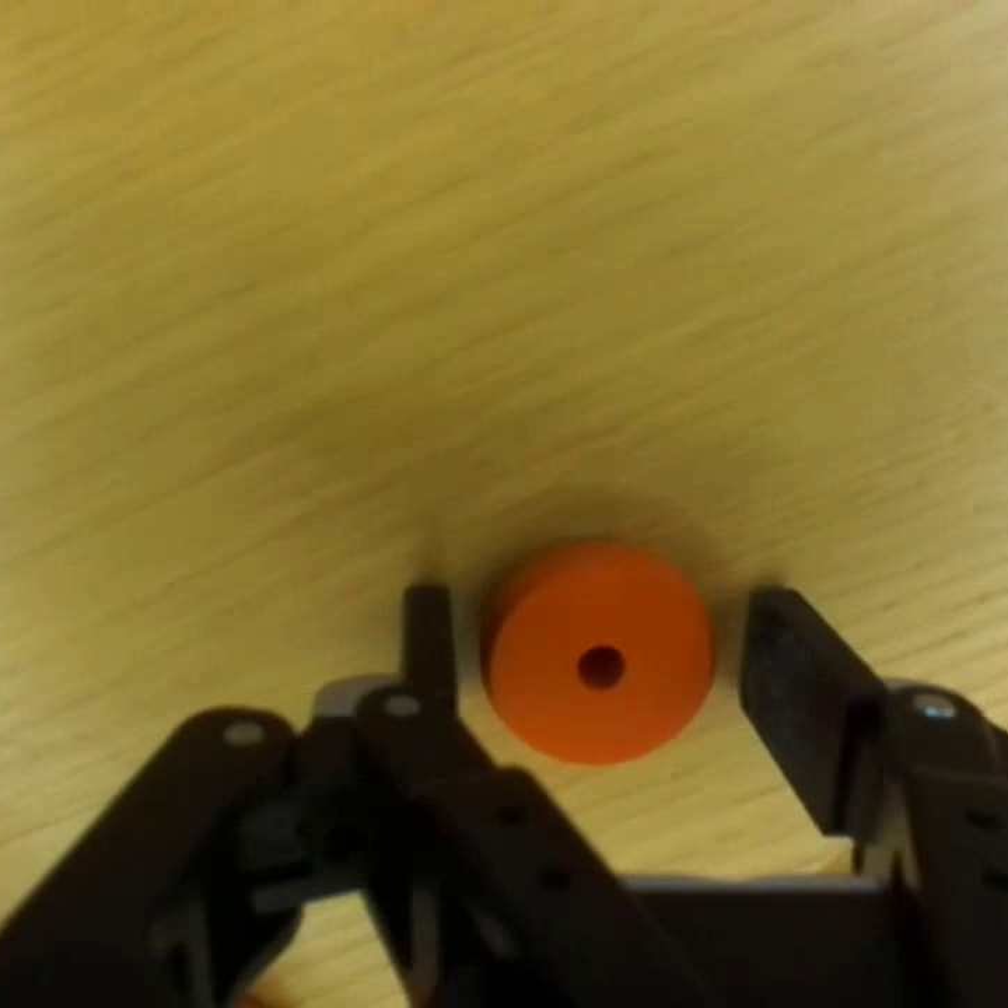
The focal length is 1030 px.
| breadth of the orange disc at pixel (597,620) (inches) | 1.4 |
| the orange disc at pixel (597,620) depth (inches) | 6.2 |
